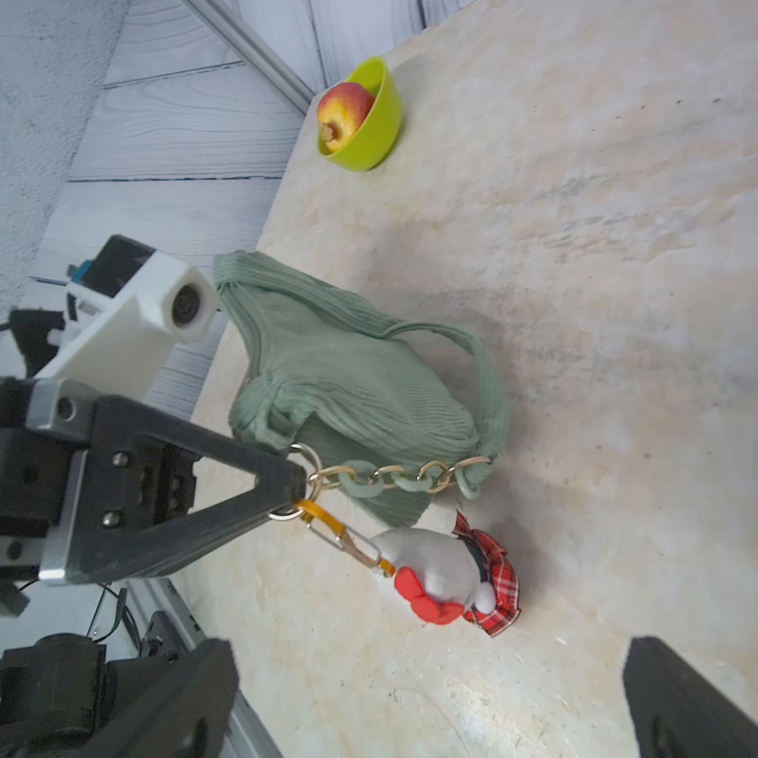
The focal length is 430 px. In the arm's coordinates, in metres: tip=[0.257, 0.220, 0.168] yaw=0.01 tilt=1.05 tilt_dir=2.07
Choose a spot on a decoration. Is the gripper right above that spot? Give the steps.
Decoration: pixel (449, 577)
Going straight down, the gripper lands at: (633, 621)
Gap right in the image ≈ -0.058 m
Gap up in the image ≈ 0.017 m
Image right, in the arm's axes = (cos(yaw), sin(yaw)) = (cos(0.01), sin(0.01)) = (1.000, 0.010)
Image up, in the arm's axes = (-sin(yaw), cos(yaw)) = (-0.010, 1.000)
Move = gap right * image right + gap up * image up = -0.058 * (1.000, 0.010) + 0.017 * (-0.010, 1.000) = (-0.058, 0.016) m
New position = tip + move = (0.257, 0.220) + (-0.058, 0.016) = (0.199, 0.236) m
Distance to move = sqrt((-0.058)^2 + 0.016^2) = 0.060 m
Lined up (within 0.02 m)? 0.060 >= 0.02, so no
